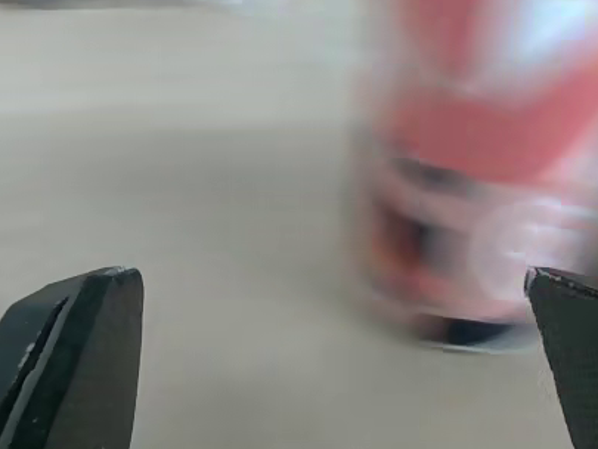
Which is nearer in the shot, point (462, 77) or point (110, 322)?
point (110, 322)

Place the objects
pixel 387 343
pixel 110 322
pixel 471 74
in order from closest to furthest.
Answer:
pixel 110 322 < pixel 471 74 < pixel 387 343

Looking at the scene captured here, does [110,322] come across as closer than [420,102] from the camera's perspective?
Yes

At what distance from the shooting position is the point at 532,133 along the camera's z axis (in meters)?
0.127

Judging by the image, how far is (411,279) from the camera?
15.2 centimetres

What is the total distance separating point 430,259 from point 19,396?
0.347 feet

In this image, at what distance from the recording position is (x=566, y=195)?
0.450 ft

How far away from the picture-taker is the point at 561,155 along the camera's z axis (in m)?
0.131

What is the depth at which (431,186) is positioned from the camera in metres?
0.137

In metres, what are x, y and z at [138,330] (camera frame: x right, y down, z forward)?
(-0.027, 0.018, 0.096)

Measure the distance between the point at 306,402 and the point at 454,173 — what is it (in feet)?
0.211

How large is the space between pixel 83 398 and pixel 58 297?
1.5 cm

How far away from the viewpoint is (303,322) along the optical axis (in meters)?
0.164

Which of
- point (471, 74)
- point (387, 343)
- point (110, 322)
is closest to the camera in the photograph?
point (110, 322)

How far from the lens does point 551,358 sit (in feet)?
0.315

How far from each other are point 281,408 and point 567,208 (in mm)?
83

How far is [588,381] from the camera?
0.085 meters

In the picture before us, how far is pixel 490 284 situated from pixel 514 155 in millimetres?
33

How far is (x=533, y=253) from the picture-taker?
0.142 m

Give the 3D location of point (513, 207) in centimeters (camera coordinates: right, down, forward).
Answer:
(5.0, -0.4, 13.5)

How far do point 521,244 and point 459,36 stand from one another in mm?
52

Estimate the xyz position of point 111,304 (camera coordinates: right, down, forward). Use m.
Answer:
(-0.026, 0.011, 0.081)

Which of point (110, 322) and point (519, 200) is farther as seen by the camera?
point (519, 200)
